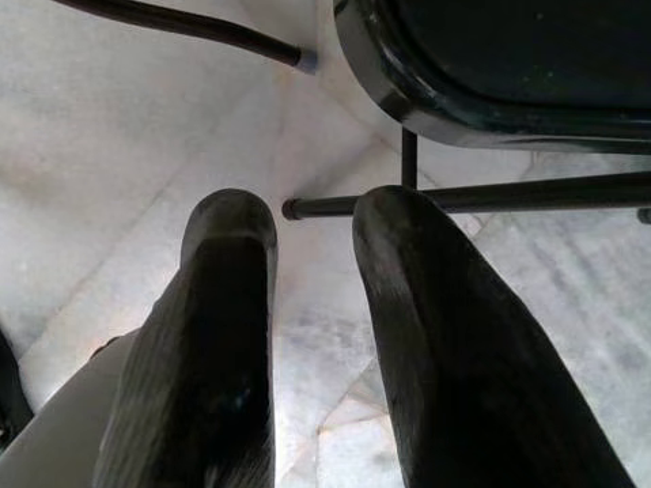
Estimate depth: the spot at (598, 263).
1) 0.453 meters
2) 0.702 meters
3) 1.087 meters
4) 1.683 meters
2
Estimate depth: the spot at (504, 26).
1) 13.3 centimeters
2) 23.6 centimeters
2
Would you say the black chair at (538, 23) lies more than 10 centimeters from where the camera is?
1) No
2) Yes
2
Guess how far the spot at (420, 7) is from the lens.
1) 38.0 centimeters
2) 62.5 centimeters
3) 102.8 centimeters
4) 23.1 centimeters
4
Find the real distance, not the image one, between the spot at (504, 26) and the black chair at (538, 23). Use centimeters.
1.5 centimeters
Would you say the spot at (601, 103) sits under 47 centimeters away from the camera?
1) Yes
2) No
1
